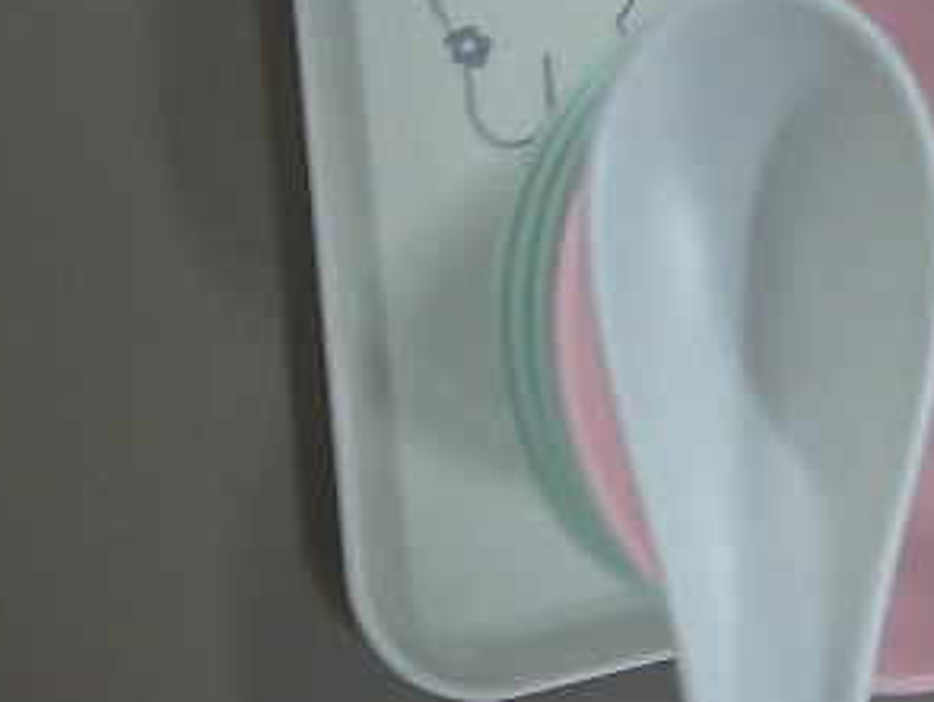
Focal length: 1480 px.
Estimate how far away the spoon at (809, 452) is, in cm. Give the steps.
Actual size ~ 3.1 cm
Opposite edges: (630, 452), (919, 452)
Size in the image = 919 - 630 = 289 px
Depth = focal length * actual size / size in the image = 1480 * 3.1 / 289 = 15.9 cm
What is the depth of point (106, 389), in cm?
31.2
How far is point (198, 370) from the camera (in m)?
0.319
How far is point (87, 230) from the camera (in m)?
0.311
